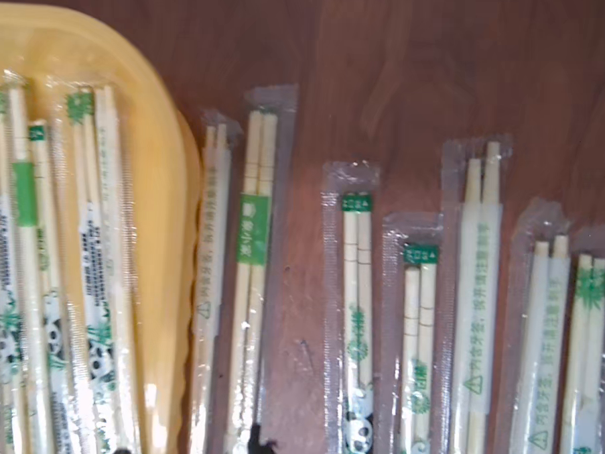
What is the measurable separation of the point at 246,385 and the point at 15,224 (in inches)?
4.97

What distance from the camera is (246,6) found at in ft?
0.590

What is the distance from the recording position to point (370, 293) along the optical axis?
189 mm

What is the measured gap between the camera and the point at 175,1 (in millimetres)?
180

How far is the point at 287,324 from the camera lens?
191 mm

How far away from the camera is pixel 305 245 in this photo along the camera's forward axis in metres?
0.188

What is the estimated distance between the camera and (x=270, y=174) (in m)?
0.186

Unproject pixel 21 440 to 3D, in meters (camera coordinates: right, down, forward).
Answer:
(-0.137, 0.098, 0.197)

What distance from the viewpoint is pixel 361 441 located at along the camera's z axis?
0.635 feet

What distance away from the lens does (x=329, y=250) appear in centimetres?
18.8

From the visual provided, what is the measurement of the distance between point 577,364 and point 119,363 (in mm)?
177

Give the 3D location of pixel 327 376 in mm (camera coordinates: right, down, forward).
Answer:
(8, 57, 192)

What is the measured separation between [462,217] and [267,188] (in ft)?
0.240

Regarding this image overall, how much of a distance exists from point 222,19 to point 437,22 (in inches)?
3.17

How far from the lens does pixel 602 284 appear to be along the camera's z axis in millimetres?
186

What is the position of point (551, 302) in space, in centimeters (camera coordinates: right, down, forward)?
(8.6, 2.5, 18.7)

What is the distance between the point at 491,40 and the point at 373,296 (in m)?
0.096

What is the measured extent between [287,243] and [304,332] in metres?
0.035
